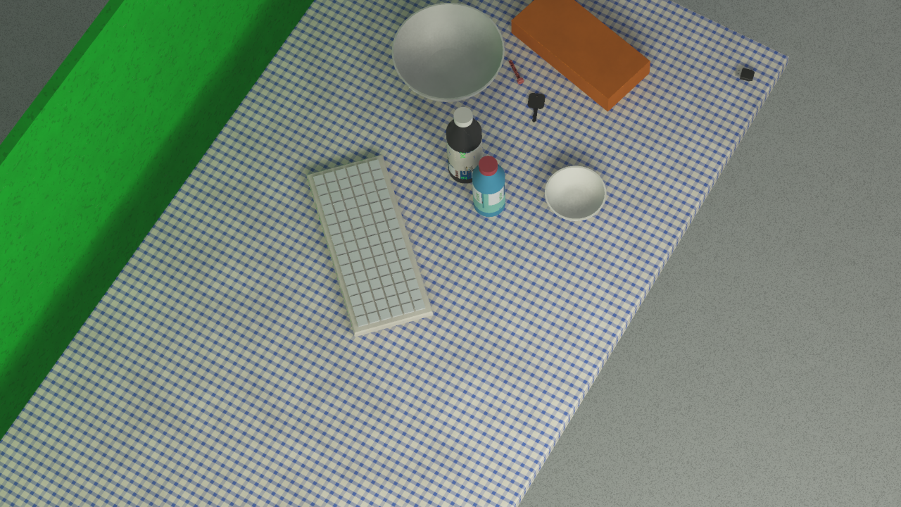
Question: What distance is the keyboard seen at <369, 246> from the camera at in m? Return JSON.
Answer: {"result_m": 4.04}

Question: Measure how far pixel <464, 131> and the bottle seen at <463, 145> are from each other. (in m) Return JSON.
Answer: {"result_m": 0.03}

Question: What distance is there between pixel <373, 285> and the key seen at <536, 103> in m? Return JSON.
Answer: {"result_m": 0.43}

